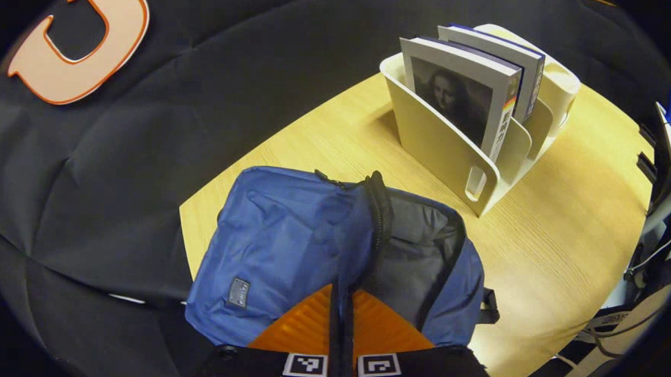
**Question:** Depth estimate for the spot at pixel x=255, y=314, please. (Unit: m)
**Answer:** 0.27 meters

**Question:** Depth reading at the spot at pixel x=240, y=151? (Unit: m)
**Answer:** 0.53 meters

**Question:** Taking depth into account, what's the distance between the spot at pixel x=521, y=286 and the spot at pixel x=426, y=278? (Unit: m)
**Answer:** 0.17 meters

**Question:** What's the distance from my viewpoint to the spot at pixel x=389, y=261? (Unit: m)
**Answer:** 0.29 meters

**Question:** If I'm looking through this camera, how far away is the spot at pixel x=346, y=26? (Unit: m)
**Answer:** 0.40 meters

